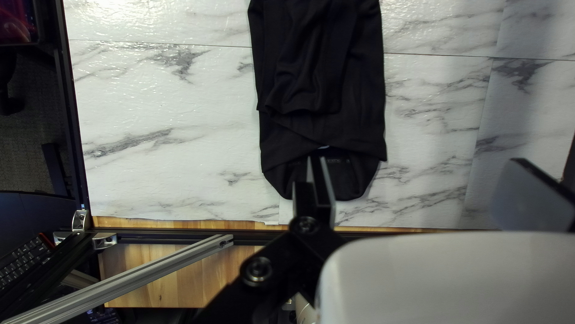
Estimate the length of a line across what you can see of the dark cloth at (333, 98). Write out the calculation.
Physical size ≈ 18.6 cm
Opposite edges: (258, 101), (384, 96)
Size in the image = sqrt((384 - 258)^2 + (101 - 96)^2) = 126 px
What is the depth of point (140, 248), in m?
0.537
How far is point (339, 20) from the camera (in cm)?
41.5
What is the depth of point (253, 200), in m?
0.515
